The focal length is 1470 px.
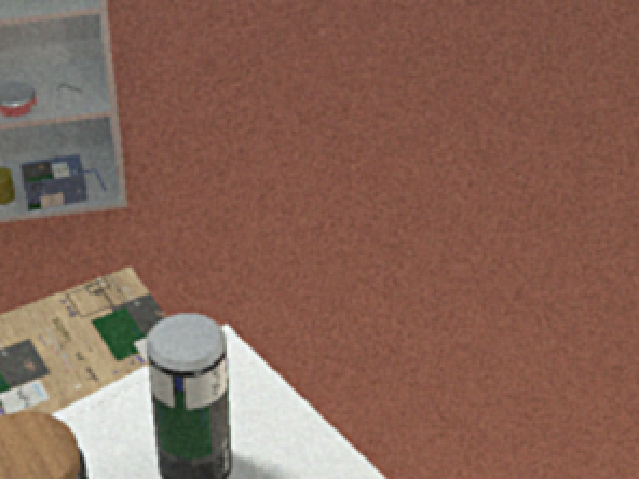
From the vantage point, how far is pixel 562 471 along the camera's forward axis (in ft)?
8.651

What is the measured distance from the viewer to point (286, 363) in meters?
2.824

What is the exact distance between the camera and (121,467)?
1.049 meters

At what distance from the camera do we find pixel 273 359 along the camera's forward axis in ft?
9.293
